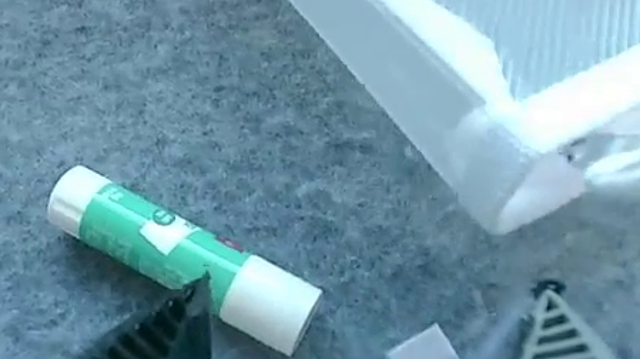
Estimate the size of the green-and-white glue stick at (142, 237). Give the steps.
Actual size ≈ 8.5 cm
Edge pixels: (53, 190), (307, 324)
Apparent size = sqrt((307 - 53)^2 + (324 - 190)^2) = 287 px
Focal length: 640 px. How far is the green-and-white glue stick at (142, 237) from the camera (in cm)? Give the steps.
Distance from the camera = focal length * actual size / apparent size = 640 * 8.5 / 287 = 19.0 cm
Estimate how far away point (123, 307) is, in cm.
19.7
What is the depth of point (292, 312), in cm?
17.7
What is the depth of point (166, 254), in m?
0.183
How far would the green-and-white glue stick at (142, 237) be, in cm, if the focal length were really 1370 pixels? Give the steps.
Distance from the camera = focal length * actual size / apparent size = 1370 * 8.5 / 287 = 40.6 cm
